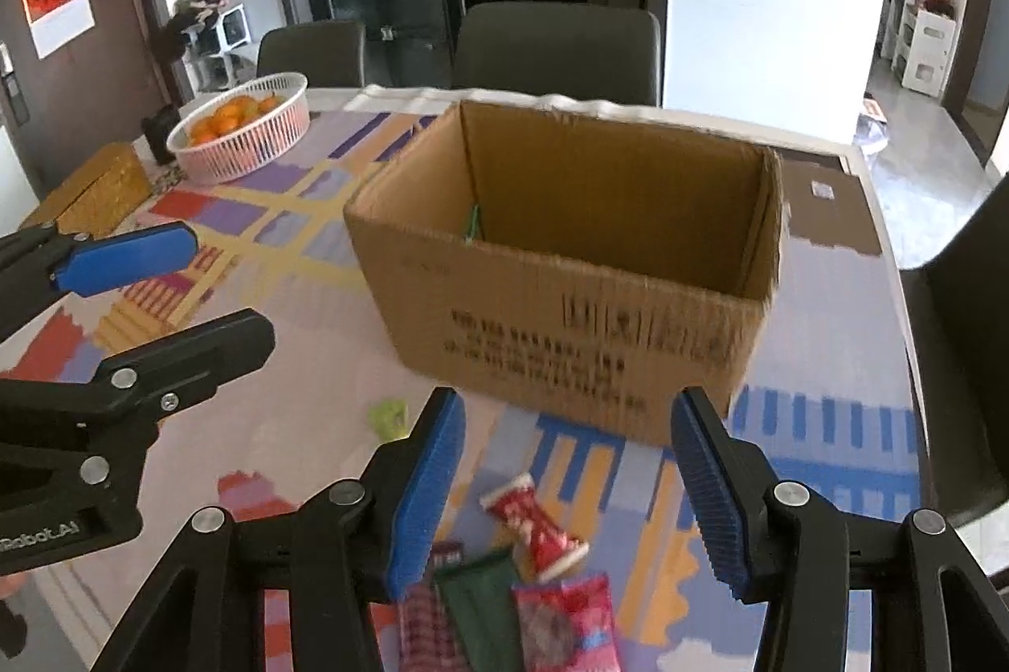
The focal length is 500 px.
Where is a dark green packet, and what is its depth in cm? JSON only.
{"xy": [481, 620], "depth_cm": 21.1}
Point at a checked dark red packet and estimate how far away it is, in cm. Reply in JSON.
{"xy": [429, 636], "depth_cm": 20.7}
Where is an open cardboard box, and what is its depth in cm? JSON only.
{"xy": [586, 331], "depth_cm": 23.8}
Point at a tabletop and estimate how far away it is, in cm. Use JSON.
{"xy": [827, 419], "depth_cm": 30.5}
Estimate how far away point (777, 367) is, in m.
0.342
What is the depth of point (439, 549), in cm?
24.8
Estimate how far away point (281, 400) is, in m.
0.330
